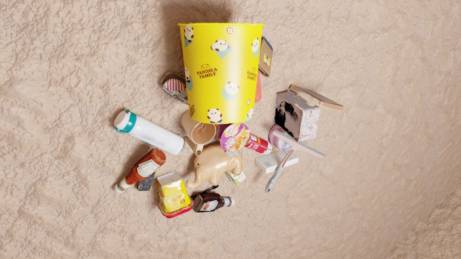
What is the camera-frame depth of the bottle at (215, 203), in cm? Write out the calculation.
Edges: (193, 203), (234, 201)
True size across the view ≈ 15.9 cm
Size in the image = sqrt((234 - 193)^2 + (203 - 201)^2) = 41 px
Focal length ≈ 330 px
Distance from the camera = focal length * true size / size in the image = 330 * 15.9 / 41 = 128.0 cm
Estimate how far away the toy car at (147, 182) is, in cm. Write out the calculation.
Edges: (155, 170), (137, 190)
True size across the view ≈ 8.9 cm
Size in the image = sqrt((155 - 137)^2 + (190 - 170)^2) = 27 px
Distance from the camera = focal length * true size / size in the image = 330 * 8.9 / 27 = 108.8 cm
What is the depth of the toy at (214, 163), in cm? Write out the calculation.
Edges: (185, 183), (241, 156)
True size across the view ≈ 22.0 cm
Size in the image = sqrt((241 - 185)^2 + (183 - 156)^2) = 62 px
Distance from the camera = focal length * true size / size in the image = 330 * 22.0 / 62 = 117.1 cm
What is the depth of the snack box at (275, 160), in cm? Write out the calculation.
Edges: (260, 168), (296, 156)
True size across the view ≈ 15.1 cm
Size in the image = sqrt((296 - 260)^2 + (168 - 156)^2) = 38 px
Distance from the camera = focal length * true size / size in the image = 330 * 15.1 / 38 = 131.1 cm
